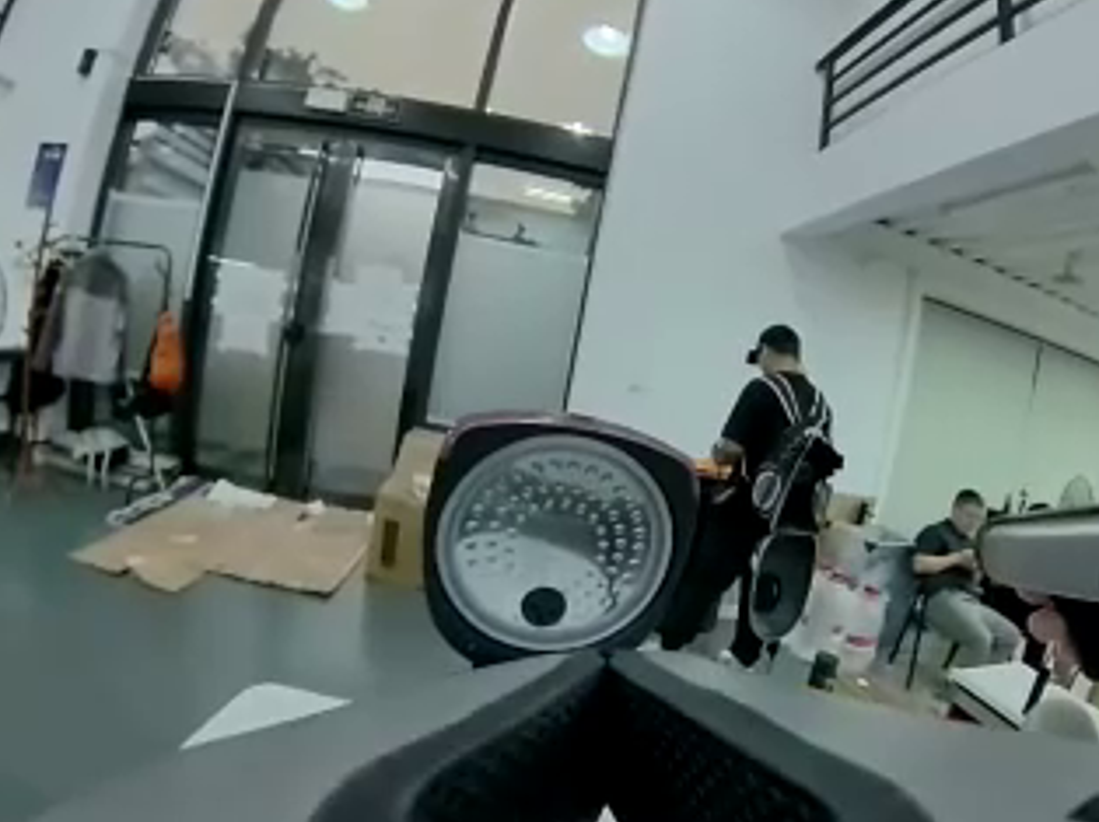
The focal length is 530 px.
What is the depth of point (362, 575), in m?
2.471
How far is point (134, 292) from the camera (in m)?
2.568
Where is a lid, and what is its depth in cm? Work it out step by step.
Position in the image: (554, 540)
Edge pixels: (421, 540), (691, 540)
Apparent size = 691 - 421 = 270 px
Real size ≈ 26.3 cm
Distance from the camera = focal length · real size / apparent size = 530 · 26.3 / 270 = 51.6 cm
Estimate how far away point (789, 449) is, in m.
1.895
